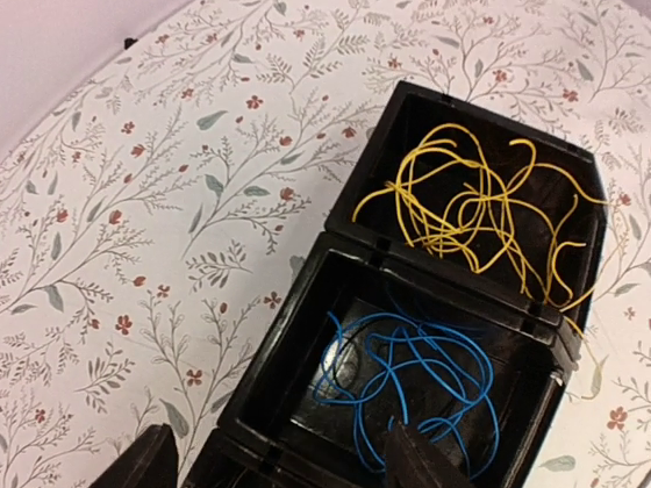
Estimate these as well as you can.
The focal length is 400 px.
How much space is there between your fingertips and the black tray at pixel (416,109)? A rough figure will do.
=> approx 22 cm
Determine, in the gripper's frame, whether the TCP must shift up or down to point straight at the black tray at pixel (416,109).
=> up
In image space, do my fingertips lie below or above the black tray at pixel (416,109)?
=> below
